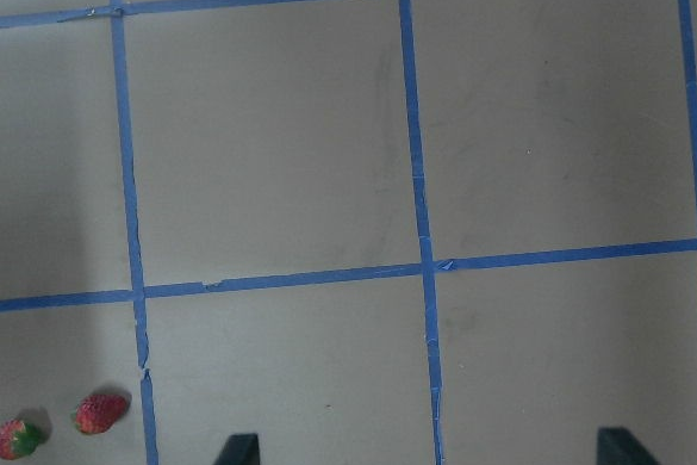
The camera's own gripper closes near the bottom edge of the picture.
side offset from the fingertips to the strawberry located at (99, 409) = Left 24.1 centimeters
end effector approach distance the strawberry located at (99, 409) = 26.8 centimeters
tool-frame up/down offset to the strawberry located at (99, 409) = Down 10.3 centimeters
